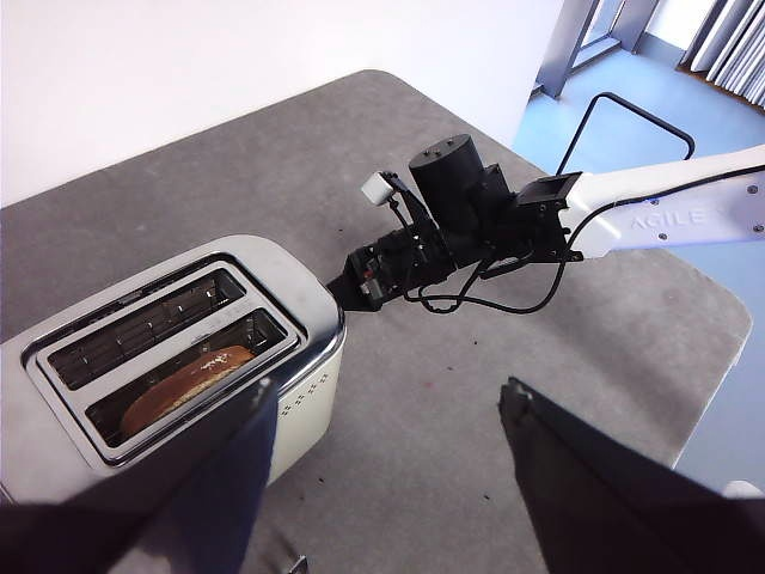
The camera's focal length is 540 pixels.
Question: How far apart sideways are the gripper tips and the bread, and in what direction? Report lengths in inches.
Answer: left by 6.0 inches

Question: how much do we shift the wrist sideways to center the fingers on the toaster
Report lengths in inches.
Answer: left by 8.9 inches

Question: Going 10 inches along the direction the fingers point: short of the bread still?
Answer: no

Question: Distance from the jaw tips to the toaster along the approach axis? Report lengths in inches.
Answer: 9.1 inches

